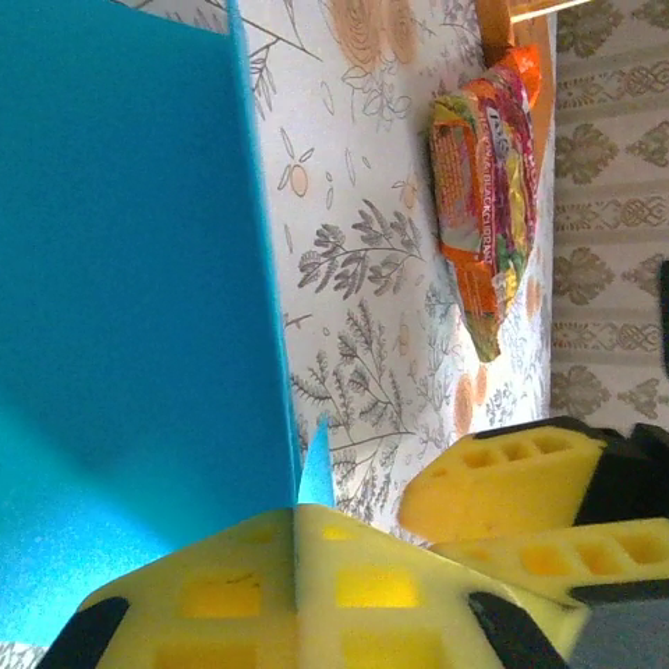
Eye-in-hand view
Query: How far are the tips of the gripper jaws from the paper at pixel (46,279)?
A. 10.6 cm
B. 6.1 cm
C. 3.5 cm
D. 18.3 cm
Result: B. 6.1 cm
